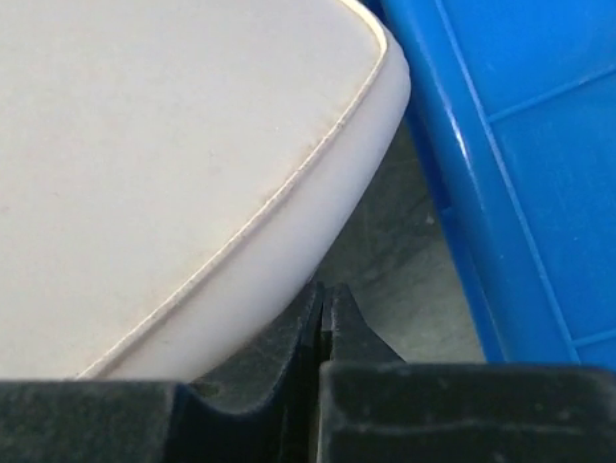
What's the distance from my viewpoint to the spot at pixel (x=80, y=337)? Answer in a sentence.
Looking through the camera, the spot at pixel (x=80, y=337) is about 127 mm away.
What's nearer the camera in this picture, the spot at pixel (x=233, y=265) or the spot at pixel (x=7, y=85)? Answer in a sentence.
Between the spot at pixel (x=233, y=265) and the spot at pixel (x=7, y=85), the lens is nearest to the spot at pixel (x=233, y=265).
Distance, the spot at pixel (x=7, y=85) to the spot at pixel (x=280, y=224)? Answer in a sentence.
In the real scene, the spot at pixel (x=7, y=85) and the spot at pixel (x=280, y=224) are separated by 87 mm, point to point.
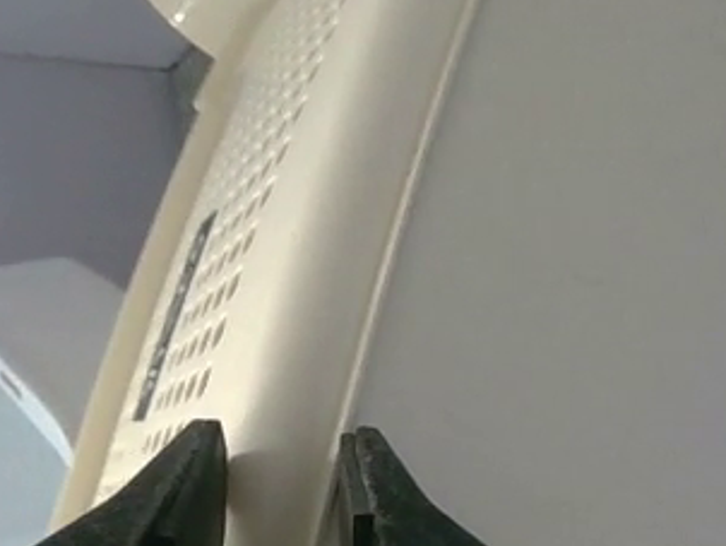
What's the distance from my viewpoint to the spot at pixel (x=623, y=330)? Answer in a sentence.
Looking through the camera, the spot at pixel (x=623, y=330) is about 179 mm away.
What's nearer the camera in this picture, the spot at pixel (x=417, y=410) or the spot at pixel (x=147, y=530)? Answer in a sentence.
Between the spot at pixel (x=417, y=410) and the spot at pixel (x=147, y=530), the lens is nearest to the spot at pixel (x=147, y=530).
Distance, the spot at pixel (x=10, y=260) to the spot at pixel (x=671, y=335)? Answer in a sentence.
In the real scene, the spot at pixel (x=10, y=260) and the spot at pixel (x=671, y=335) are separated by 838 mm, point to point.
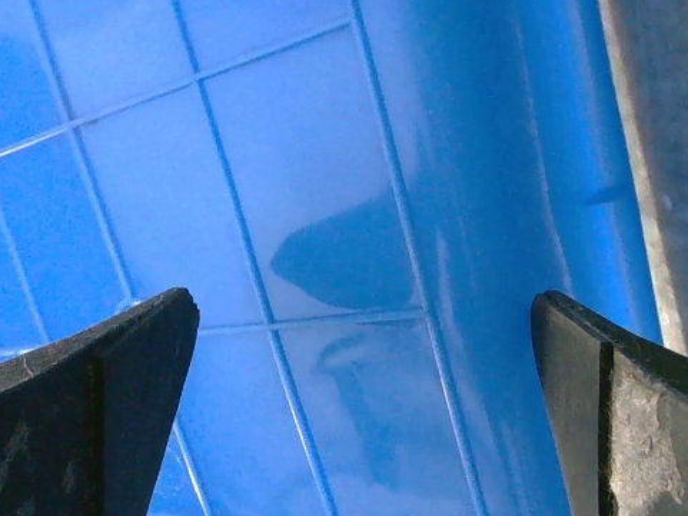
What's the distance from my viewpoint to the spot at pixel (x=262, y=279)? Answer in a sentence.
Looking through the camera, the spot at pixel (x=262, y=279) is about 168 mm away.
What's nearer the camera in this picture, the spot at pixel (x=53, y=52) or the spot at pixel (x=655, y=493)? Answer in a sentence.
Between the spot at pixel (x=53, y=52) and the spot at pixel (x=655, y=493), the lens is nearest to the spot at pixel (x=655, y=493).
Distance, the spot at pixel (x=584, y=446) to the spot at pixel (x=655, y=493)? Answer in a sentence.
In the real scene, the spot at pixel (x=584, y=446) and the spot at pixel (x=655, y=493) are separated by 28 mm, point to point.
